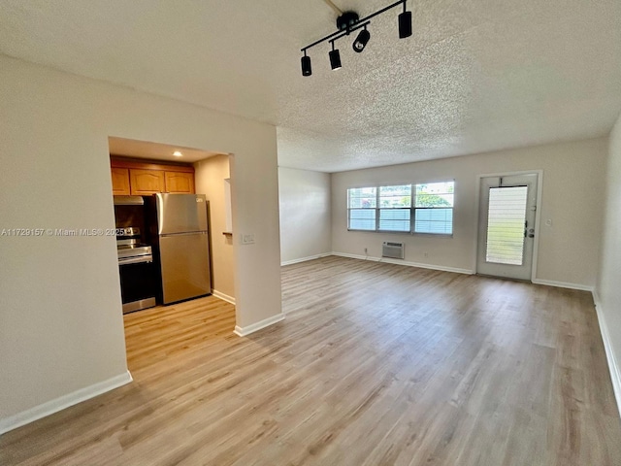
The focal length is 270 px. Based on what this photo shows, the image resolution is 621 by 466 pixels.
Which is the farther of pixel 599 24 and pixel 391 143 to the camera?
pixel 391 143

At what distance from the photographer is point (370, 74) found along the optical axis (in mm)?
2168

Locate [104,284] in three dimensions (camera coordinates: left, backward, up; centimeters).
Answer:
(173, -225, -44)

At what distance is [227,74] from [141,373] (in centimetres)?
273

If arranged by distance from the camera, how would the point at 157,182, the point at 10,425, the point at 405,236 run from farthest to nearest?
the point at 405,236, the point at 157,182, the point at 10,425

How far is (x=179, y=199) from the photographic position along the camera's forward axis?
417cm

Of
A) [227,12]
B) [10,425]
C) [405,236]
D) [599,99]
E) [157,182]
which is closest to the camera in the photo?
[227,12]

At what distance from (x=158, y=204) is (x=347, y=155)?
11.9ft

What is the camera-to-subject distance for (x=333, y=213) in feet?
27.7

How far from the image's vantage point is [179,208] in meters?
4.17

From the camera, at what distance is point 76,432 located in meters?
1.84

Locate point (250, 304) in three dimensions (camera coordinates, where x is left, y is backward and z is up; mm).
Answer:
(735, -3297, -878)

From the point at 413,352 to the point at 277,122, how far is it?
3.04m

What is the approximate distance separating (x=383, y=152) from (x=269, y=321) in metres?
3.85

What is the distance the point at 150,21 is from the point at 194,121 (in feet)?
4.01

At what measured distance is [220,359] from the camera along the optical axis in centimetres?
269

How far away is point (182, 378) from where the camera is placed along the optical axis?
2.40 meters

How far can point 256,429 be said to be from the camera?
72.2 inches

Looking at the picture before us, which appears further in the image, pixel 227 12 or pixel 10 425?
pixel 10 425

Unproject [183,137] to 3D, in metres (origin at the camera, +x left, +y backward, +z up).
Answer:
(1.24, -2.61, 0.93)

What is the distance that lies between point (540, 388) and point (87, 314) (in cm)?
375

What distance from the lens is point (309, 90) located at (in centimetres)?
246

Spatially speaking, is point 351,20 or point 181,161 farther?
point 181,161
